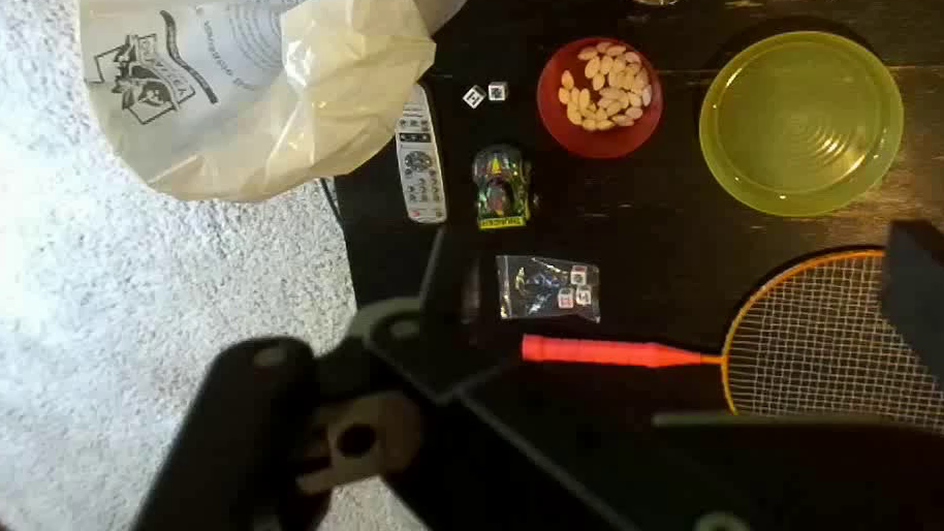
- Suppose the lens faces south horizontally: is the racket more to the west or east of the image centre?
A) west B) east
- A
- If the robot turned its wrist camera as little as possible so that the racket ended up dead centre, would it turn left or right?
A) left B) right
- B
